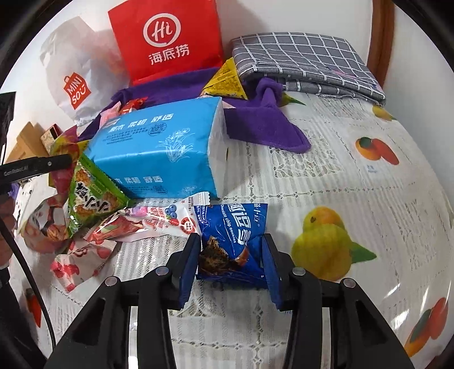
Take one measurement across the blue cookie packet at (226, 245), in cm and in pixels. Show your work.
True span ≈ 3.8 cm
Edges: (202, 245), (261, 245)
Apparent span = 261 - 202 = 59 px
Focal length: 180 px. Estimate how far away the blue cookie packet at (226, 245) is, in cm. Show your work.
Depth = focal length · true span / apparent span = 180 · 3.8 / 59 = 11.6 cm
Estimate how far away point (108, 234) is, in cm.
12.5
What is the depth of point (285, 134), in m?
0.175
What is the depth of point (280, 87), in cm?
20.2
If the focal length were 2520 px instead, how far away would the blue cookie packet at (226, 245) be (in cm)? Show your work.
Depth = focal length · true span / apparent span = 2520 · 3.8 / 59 = 162.3 cm
